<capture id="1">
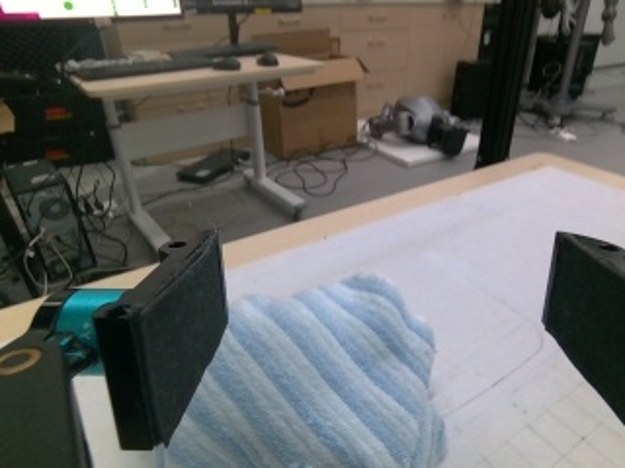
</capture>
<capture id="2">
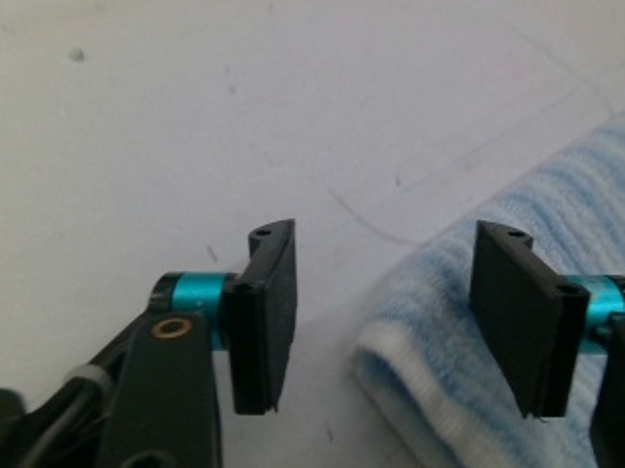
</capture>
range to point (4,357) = 10.3 cm.
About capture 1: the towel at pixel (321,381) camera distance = 19.1 cm.
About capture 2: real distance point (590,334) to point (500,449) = 3.5 cm.
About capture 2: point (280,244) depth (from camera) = 8.7 cm.
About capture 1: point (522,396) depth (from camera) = 26.8 cm.
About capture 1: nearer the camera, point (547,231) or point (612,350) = Point (612,350).
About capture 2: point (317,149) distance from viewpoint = 15.0 cm.
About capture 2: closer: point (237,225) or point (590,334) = Point (590,334).
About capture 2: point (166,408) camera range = 5.3 cm.
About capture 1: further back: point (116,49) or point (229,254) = Point (116,49).
